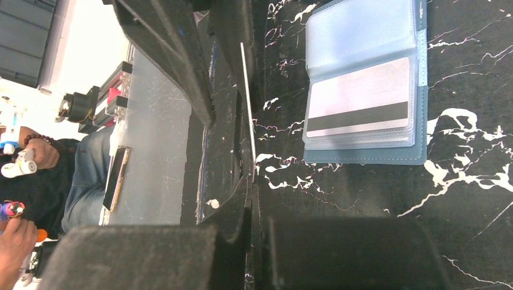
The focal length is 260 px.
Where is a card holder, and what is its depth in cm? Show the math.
Pixel: (366, 55)
Edges: (310, 80), (427, 82)
Size in pixels = sqrt((427 - 310)^2 + (82 - 80)^2) = 117 px
Physical size ≈ 9.8 cm
Depth = focal length * physical size / size in pixels = 260 * 9.8 / 117 = 21.8 cm
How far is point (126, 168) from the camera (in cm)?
64.7
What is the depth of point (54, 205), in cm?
94.0
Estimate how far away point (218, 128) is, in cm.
38.4
